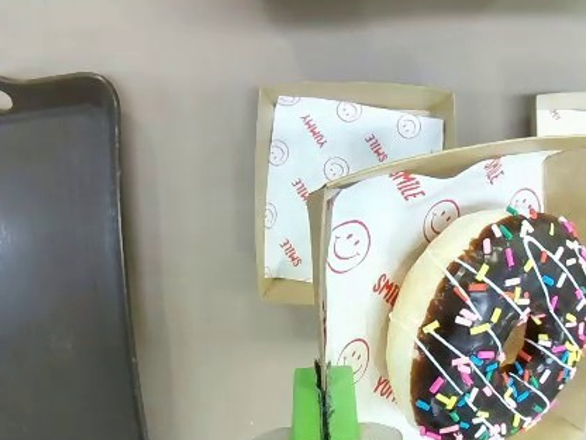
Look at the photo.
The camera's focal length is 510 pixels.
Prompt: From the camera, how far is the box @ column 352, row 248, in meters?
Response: It's about 0.150 m away.

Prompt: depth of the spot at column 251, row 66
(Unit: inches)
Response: 14.0 in or so.

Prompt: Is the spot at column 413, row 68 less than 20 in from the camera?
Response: yes

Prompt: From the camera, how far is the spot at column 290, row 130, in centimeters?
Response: Around 35.4 cm.

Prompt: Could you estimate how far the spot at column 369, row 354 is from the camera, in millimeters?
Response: The depth is 162 mm.

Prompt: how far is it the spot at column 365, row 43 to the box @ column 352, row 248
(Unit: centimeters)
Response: Estimated: 24.6 cm.

